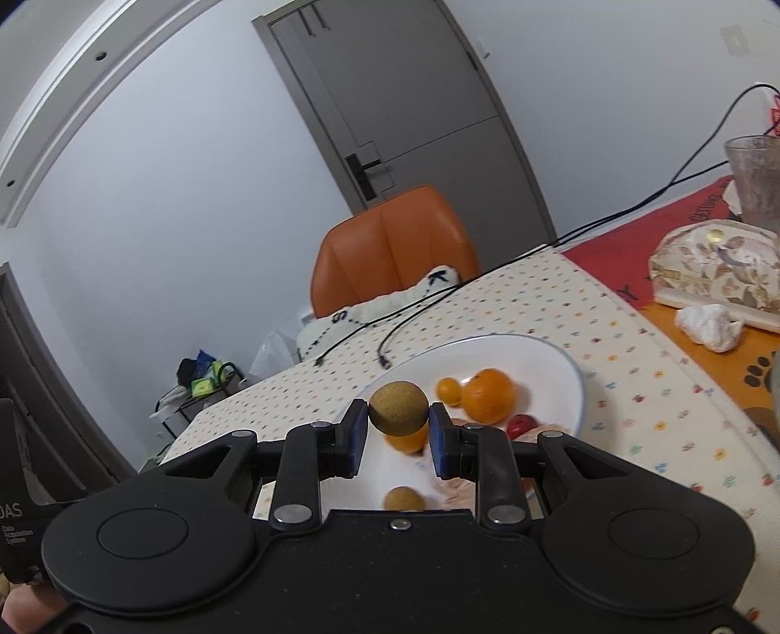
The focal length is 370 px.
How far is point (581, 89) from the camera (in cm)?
82.7
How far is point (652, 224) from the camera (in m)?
0.424
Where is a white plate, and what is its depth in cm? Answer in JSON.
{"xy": [551, 392], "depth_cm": 23.3}
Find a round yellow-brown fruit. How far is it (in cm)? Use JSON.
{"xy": [402, 498], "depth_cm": 20.9}
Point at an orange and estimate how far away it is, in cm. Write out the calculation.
Position in the image: (488, 395)
Opposite edges: (470, 417), (509, 378)
Size in the image = sqrt((509 - 470)**2 + (417 - 378)**2) = 55 px
True size ~ 4.0 cm
Distance from the camera = focal length * true size / size in the image = 370 * 4.0 / 55 = 26.9 cm
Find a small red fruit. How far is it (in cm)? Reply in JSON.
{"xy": [521, 423], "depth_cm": 21.9}
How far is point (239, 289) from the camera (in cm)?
177.9
